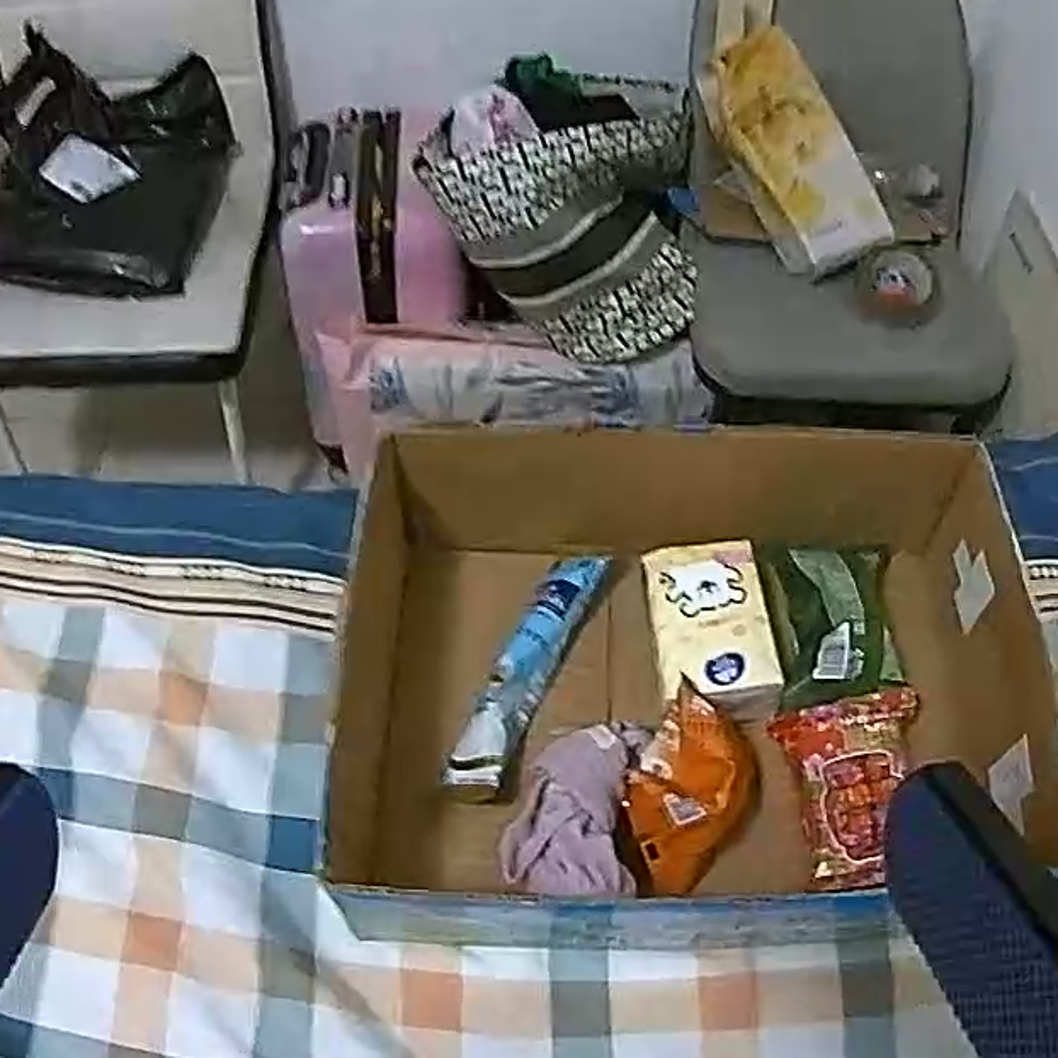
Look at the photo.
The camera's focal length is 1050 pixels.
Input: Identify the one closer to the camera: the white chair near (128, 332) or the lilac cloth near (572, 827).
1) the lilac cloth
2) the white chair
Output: 1
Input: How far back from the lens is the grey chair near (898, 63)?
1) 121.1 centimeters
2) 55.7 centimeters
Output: 1
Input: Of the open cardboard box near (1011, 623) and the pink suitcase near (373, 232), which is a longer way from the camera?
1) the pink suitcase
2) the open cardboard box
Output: 1
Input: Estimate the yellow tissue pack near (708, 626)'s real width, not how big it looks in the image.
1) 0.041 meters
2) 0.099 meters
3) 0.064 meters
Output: 3
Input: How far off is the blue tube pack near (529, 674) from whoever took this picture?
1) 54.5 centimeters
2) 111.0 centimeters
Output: 1
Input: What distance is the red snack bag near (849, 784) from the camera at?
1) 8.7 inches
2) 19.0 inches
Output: 2
